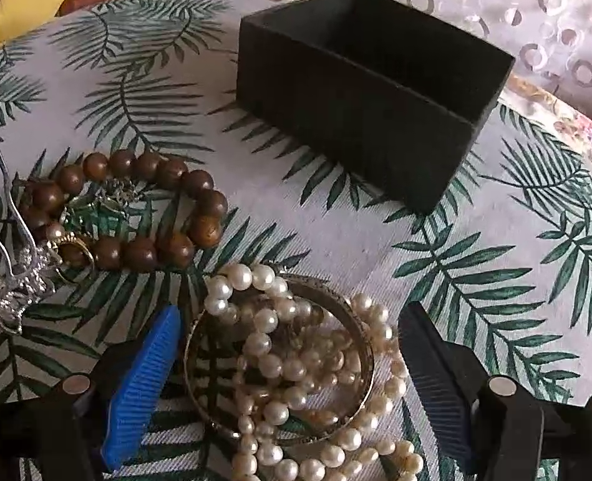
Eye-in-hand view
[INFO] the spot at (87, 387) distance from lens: 7.1 cm.
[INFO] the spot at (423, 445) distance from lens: 11.6 cm.
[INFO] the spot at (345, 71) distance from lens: 15.4 cm.
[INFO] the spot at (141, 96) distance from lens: 21.1 cm.
